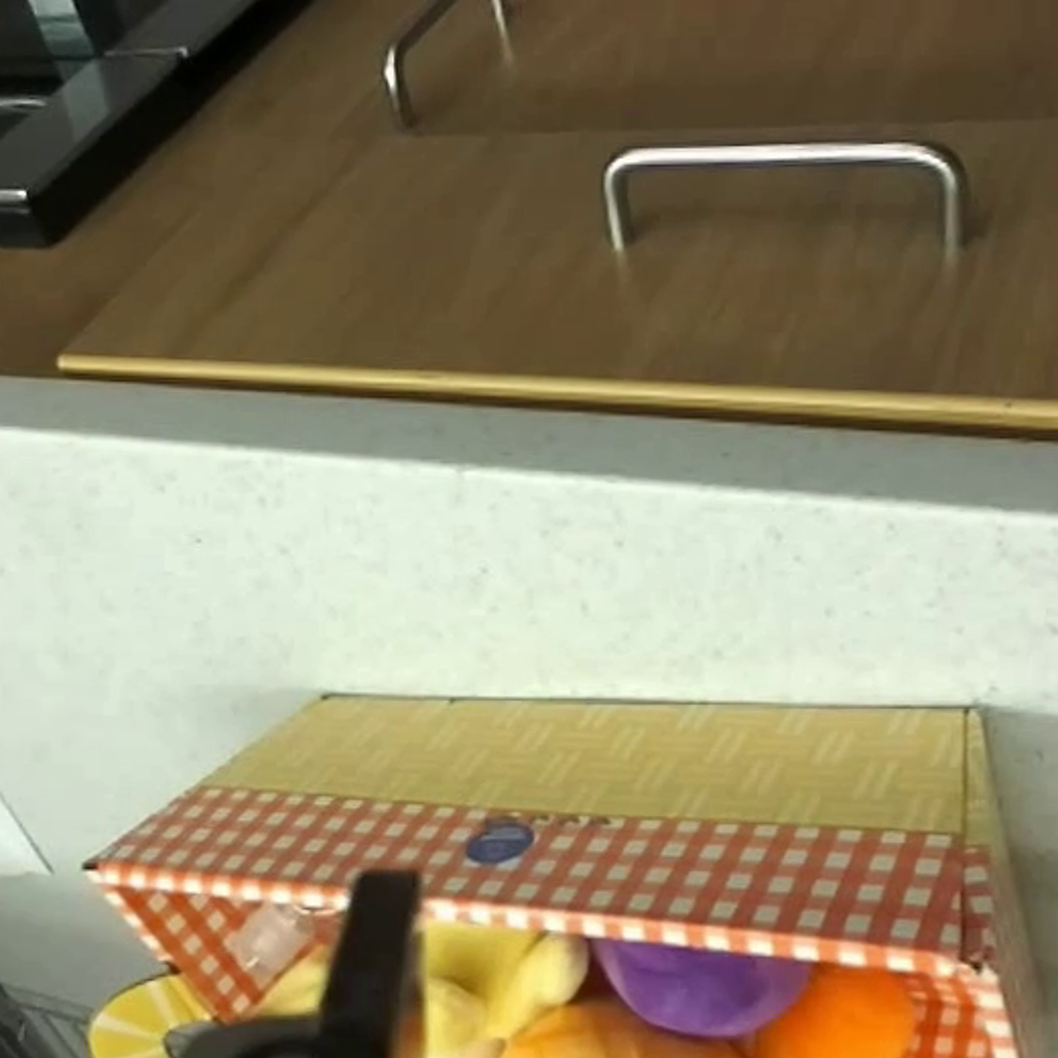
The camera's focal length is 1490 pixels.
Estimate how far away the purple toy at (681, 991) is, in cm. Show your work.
True size ≈ 5.2 cm
Opposite edges: (605, 982), (791, 1005)
Apparent size = sqrt((791 - 605)^2 + (1005 - 982)^2) = 187 px
Depth = focal length * true size / apparent size = 1490 * 5.2 / 187 = 41.4 cm
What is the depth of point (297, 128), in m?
0.63
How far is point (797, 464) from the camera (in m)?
0.38
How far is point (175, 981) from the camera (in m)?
0.47
